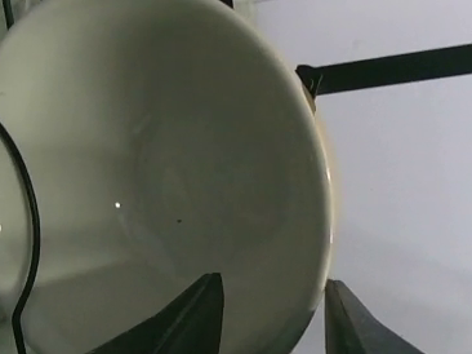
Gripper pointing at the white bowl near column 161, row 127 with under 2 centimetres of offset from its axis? No
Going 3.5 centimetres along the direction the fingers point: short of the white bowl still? Yes
